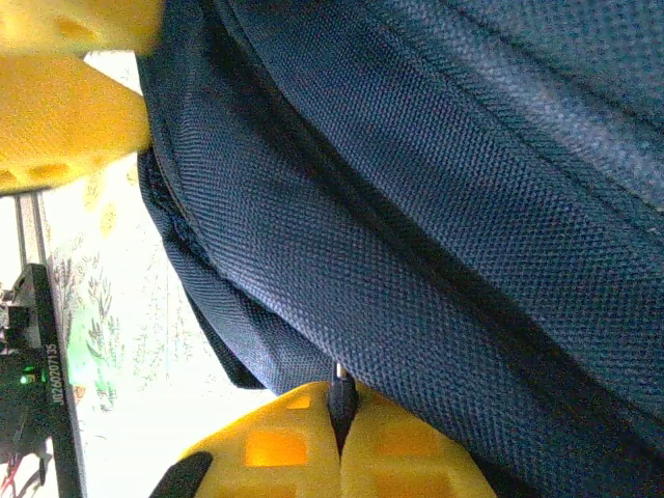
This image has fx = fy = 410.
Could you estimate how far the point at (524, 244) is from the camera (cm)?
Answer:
6.6 centimeters
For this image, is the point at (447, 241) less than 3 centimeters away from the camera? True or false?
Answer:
false
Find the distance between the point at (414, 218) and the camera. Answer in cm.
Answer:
7.4 centimeters
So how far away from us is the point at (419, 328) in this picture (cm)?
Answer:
6.3 centimeters
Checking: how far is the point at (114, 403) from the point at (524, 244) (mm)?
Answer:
232 millimeters
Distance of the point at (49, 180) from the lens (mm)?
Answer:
112 millimeters
